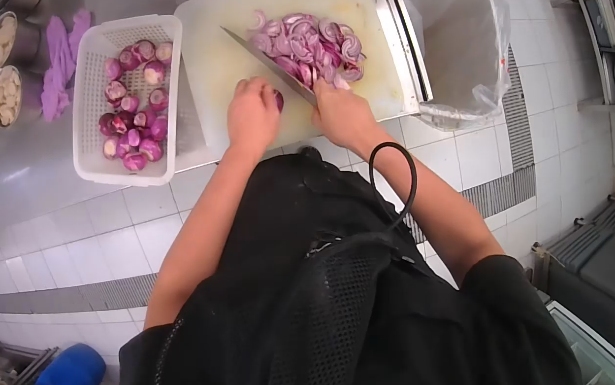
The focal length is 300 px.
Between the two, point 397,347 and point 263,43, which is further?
point 263,43

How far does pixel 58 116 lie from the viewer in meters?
0.52

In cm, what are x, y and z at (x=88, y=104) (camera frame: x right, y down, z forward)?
(-43.7, -17.7, 47.4)

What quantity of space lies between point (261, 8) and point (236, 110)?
0.750ft

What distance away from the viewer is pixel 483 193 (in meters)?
1.48

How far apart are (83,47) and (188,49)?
225mm

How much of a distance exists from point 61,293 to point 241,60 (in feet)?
6.62

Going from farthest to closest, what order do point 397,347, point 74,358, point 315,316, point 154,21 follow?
point 74,358
point 154,21
point 397,347
point 315,316

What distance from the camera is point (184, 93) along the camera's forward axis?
0.53m

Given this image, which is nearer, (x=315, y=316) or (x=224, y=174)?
(x=315, y=316)

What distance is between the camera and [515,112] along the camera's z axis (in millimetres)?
1370

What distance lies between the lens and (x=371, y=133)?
0.43m

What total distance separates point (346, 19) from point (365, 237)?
453 mm

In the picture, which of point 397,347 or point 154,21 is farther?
point 154,21

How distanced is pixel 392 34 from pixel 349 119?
27.3 cm

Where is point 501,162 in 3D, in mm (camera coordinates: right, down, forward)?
(1077, -155, 1417)

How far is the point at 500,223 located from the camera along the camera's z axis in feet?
4.97

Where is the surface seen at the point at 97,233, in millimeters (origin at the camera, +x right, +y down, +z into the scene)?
(-1174, 247, 1404)

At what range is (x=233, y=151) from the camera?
443mm

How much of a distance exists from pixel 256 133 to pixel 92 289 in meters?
1.80

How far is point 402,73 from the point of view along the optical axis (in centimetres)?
56.1

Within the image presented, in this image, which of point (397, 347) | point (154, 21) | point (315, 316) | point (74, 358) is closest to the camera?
point (315, 316)

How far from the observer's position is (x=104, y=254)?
1463mm
